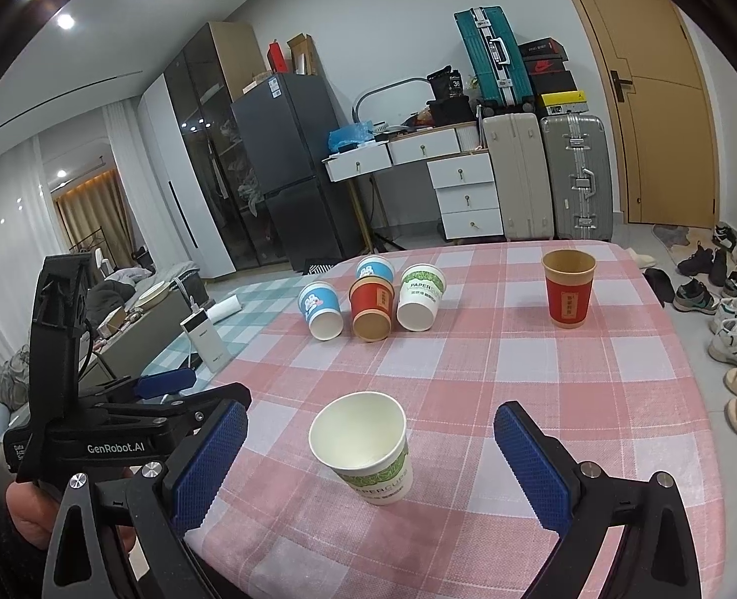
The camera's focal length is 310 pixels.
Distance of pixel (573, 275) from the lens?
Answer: 1.0ft or so.
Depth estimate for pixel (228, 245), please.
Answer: Roughly 9.1ft.
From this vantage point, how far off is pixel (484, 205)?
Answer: Looks like 5.3ft.
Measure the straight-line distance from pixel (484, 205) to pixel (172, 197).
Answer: Around 9.9ft, point to point.
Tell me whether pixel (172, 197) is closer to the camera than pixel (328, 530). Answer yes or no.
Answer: no
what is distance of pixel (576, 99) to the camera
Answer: Looks like 3.6ft.
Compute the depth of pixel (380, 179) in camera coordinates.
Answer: Roughly 7.5ft from the viewpoint.
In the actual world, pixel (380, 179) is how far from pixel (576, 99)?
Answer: About 5.1ft, straight-line.
